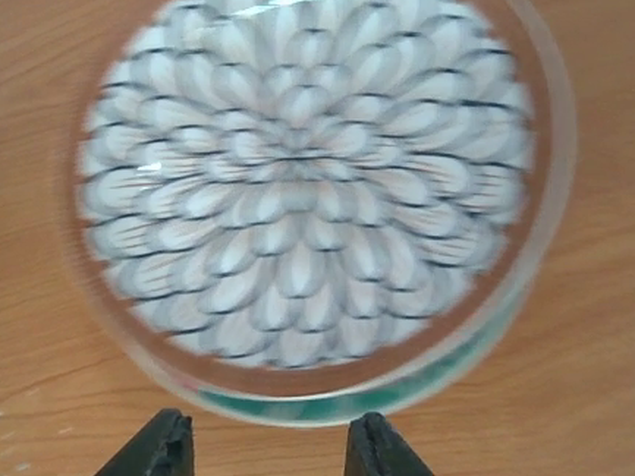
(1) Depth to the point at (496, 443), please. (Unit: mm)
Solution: 253 mm
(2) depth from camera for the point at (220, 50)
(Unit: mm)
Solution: 272 mm
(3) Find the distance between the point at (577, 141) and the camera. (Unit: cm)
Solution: 28.5 cm
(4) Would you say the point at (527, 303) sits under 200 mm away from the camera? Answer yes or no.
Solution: no
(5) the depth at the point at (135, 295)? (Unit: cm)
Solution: 23.2 cm
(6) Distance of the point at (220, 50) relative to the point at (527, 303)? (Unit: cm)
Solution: 18.5 cm
